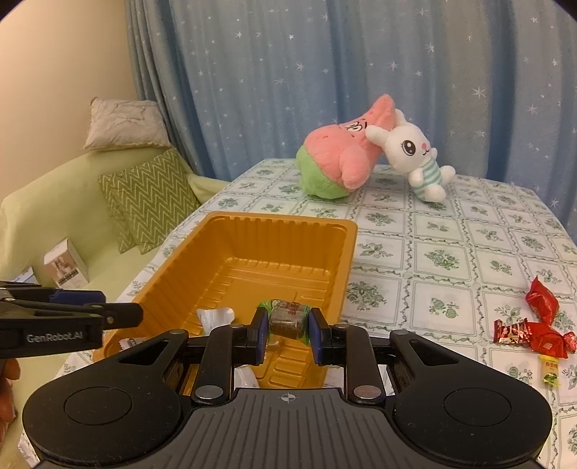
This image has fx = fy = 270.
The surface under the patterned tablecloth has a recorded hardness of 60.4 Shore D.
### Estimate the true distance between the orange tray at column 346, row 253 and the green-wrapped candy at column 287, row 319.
16.9 cm.

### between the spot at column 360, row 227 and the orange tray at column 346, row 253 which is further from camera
The spot at column 360, row 227.

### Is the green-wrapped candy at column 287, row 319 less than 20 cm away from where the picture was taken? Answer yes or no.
Yes.

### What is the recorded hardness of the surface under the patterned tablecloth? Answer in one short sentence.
Its recorded hardness is 60.4 Shore D.

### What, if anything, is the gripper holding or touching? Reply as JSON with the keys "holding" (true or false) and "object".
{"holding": true, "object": "small item in a shiny wrapper with green edges"}

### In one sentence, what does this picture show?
A black robotic gripper holds a small wrapped item over an orange box on a table with a patterned cloth, with plush toys, red-wrapped items, a sofa and blue curtains around it.

